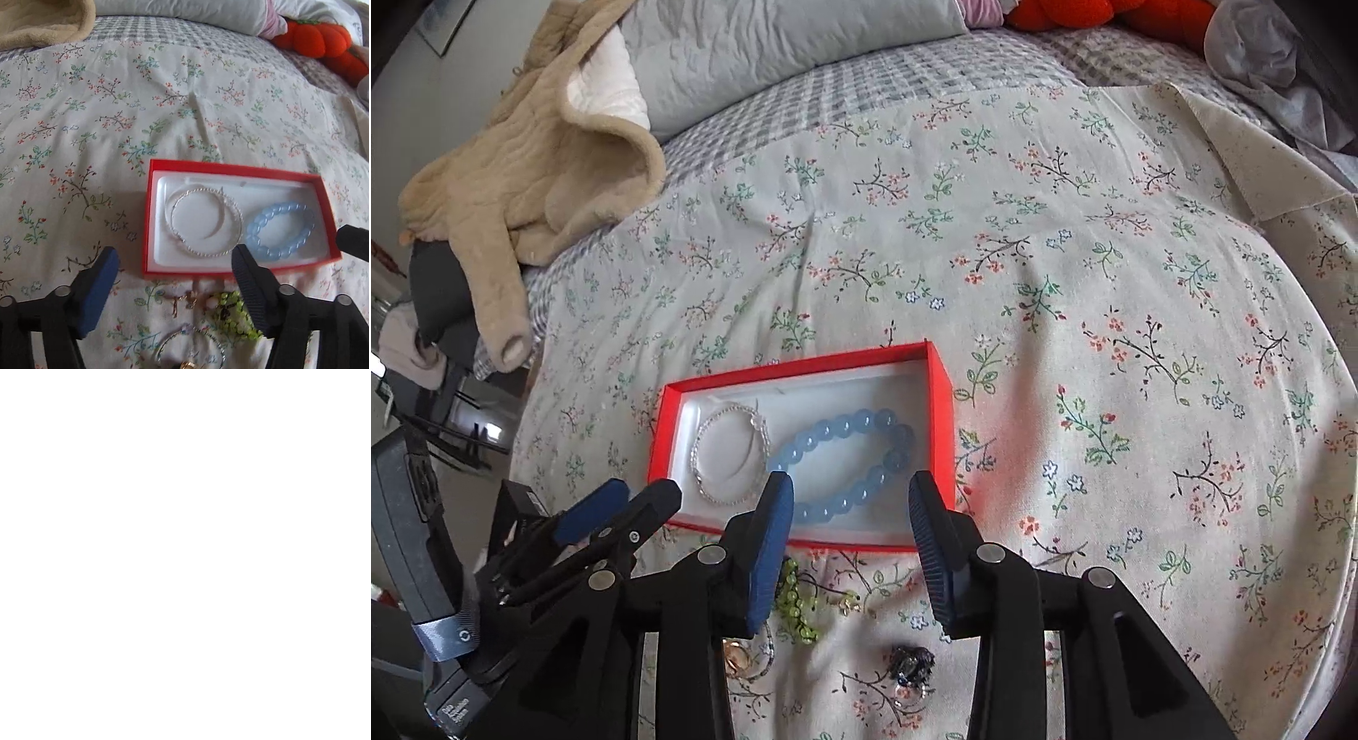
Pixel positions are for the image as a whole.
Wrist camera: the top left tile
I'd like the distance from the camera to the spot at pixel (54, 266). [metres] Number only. 0.150
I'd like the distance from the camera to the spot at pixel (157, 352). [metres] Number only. 0.133
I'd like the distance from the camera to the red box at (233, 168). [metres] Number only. 0.180
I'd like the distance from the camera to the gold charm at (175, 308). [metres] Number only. 0.159
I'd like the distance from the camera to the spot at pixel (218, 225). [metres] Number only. 0.169
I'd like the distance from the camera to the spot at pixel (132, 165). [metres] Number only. 0.223
